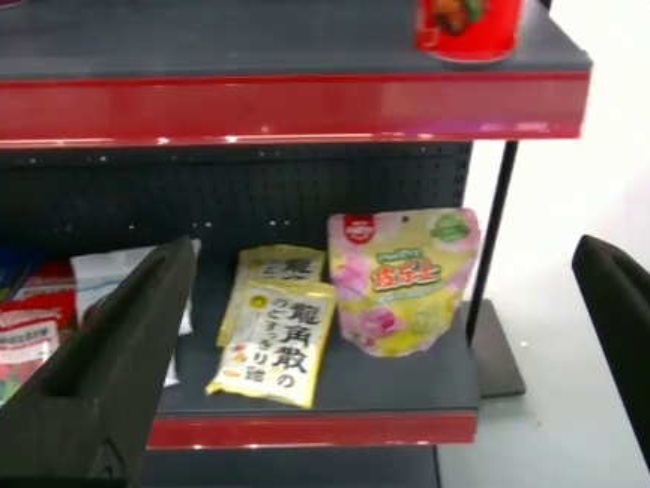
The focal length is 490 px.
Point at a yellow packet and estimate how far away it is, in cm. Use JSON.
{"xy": [270, 362], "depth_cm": 62.7}
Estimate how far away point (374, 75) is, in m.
0.30
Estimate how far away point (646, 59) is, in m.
2.29
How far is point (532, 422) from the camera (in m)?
1.13
